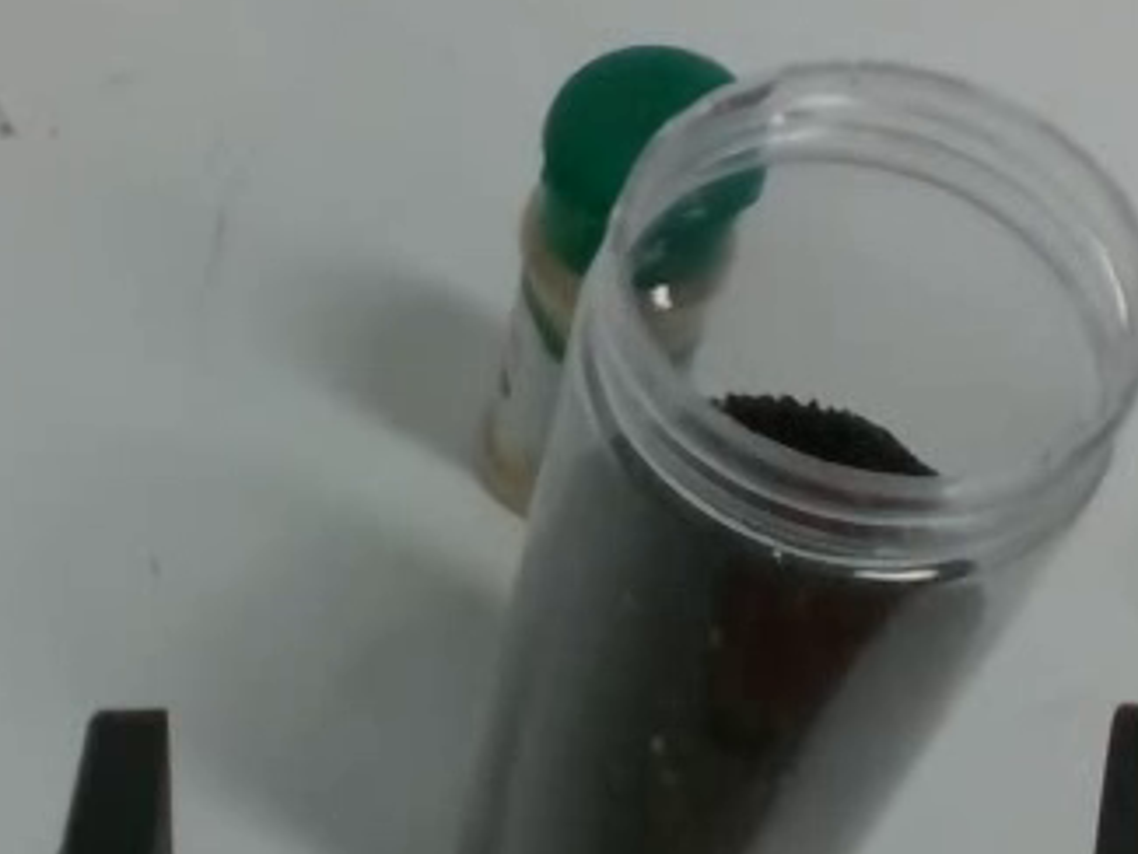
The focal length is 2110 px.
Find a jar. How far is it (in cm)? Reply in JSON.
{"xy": [796, 512], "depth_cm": 23.4}
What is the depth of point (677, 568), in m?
0.25
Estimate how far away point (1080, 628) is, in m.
0.42
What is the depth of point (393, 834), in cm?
39.4
